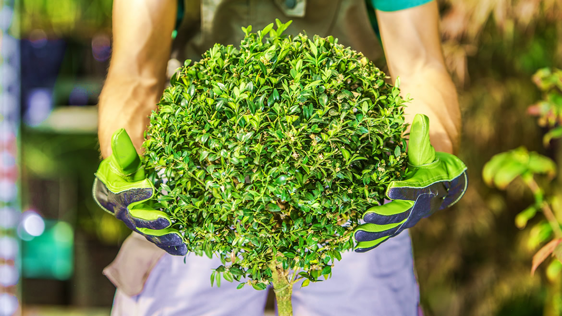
- What's the range from the camera to the gardening glove at x=414, y=190?
- 29.2 inches
